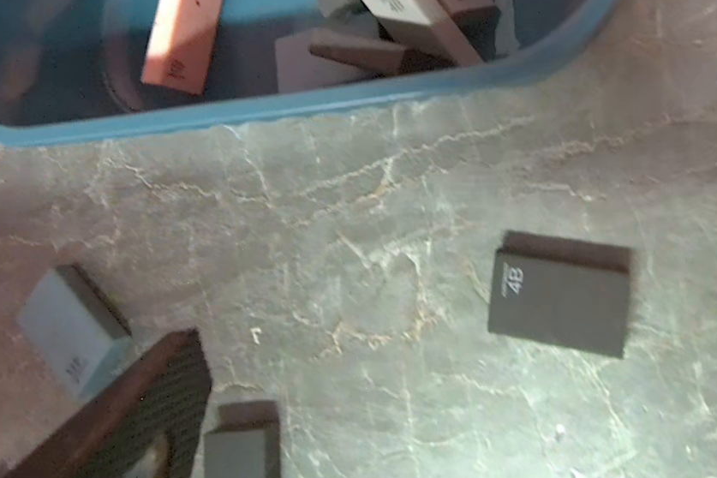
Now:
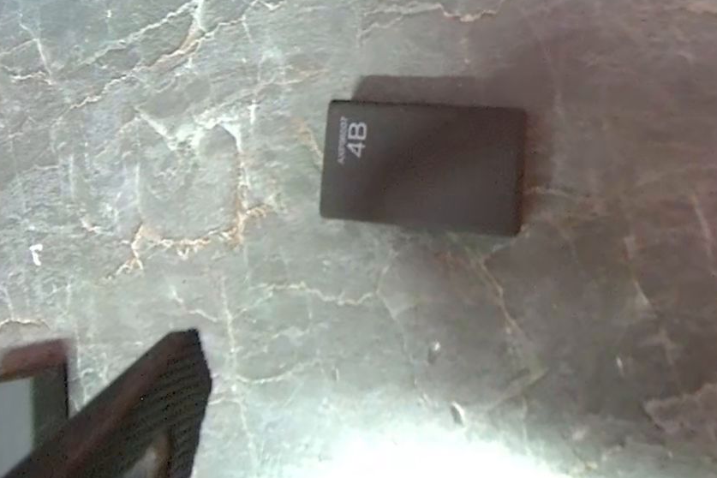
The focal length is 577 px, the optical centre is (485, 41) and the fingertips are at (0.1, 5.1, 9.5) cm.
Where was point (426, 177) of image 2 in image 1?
[562, 311]
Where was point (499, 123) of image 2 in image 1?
[615, 280]
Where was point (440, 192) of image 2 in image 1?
[572, 322]
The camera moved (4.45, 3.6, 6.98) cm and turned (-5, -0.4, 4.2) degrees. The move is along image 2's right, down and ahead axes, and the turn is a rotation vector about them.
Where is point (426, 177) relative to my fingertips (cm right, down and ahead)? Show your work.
In image 1: (562, 311)
Lens distortion: small
Without the rotation = (562, 311) rotated by (5, 0.4, -4.2) degrees = (580, 246)
Disparity in x = 580 - 426 = 154 px
Pixels from centre = 580 - 485 = 95 px
Depth = (focal length * move right - pixels from centre * move ahead) / disparity = (577 * 4.45 - 95 * 6.98) / 154 = (2567.65 - 663.1) / 154 = 1904.55 / 154 = 12.4 cm
Right of the camera: about -1.3 cm
Down from the camera: about 2.7 cm
From the fingertips = (right, down, depth) - fingertips = (-1.3, 2.7, 12.4) - (0.1, 5.1, 9.5) = (-1.4, -2.4, 2.9) cm
Between the fingers? no
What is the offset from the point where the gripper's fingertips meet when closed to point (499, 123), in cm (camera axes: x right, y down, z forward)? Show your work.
In image 1: (615, 280)
Lens distortion: small
Without the rotation = (615, 280) rotated by (5, 0.4, -4.2) degrees = (630, 213)
Disparity in x = 630 - 499 = 131 px
Pixels from centre = 630 - 485 = 145 px
Depth = (focal length * move right - pixels from centre * move ahead) / disparity = (577 * 4.45 - 145 * 6.98) / 131 = (2567.65 - 1012.1) / 131 = 1555.55 / 131 = 11.9 cm
Right of the camera = (x - centre x) * depth / focal length = (499 - 485) * 11.9 / 577 = 0.3 cm
Down from the camera = (y - centre y) * depth / focal length = (123 - 41) * 11.9 / 577 = 1.7 cm
From the fingertips = (right, down, depth) - fingertips = (0.3, 1.7, 11.9) - (0.1, 5.1, 9.5) = (0.2, -3.4, 2.4) cm
Between the fingers? no
